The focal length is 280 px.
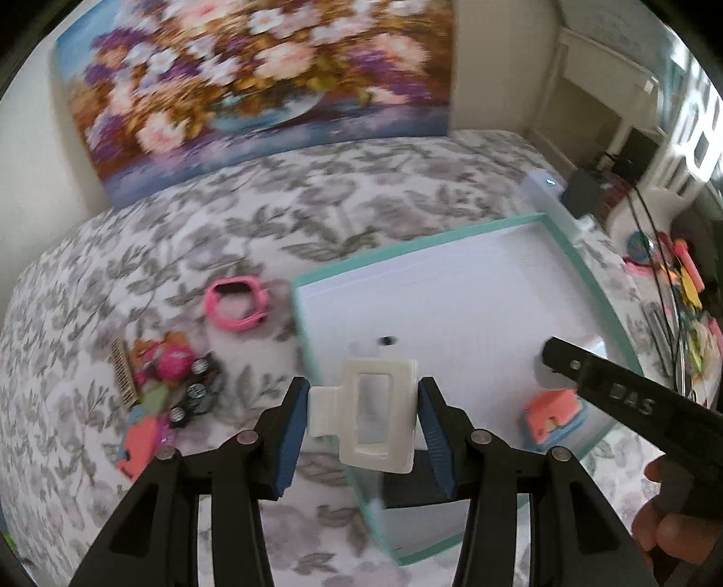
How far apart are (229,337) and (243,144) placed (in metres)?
0.292

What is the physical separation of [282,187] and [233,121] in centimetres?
14.1

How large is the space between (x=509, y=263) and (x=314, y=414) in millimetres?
247

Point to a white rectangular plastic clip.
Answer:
(371, 419)

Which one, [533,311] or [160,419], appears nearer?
[160,419]

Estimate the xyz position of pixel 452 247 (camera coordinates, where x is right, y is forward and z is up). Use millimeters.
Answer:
(88, 261, 46)

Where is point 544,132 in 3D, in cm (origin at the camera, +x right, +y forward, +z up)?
(39.4, 44.0, 35.9)

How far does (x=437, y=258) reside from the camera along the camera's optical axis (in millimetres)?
262

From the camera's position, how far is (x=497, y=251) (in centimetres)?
27.0

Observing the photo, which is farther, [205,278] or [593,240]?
[593,240]

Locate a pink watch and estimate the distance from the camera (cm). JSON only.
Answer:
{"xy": [236, 305], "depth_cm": 24.4}

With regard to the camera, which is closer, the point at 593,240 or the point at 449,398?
the point at 449,398

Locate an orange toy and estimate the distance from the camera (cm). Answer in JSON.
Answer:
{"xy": [140, 444], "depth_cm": 15.5}

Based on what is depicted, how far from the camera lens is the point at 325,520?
0.154 metres

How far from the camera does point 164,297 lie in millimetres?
250

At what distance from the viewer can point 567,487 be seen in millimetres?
46

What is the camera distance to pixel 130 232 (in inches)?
12.16

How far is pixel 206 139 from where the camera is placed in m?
0.322

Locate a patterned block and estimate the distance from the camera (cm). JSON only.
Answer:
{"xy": [124, 380], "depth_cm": 18.7}

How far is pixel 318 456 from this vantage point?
18.0 cm

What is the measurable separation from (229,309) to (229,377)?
0.065 metres

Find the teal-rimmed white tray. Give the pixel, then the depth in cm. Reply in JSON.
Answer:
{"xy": [408, 247], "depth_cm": 24.3}

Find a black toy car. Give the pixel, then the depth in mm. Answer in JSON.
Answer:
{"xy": [195, 399], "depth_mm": 175}
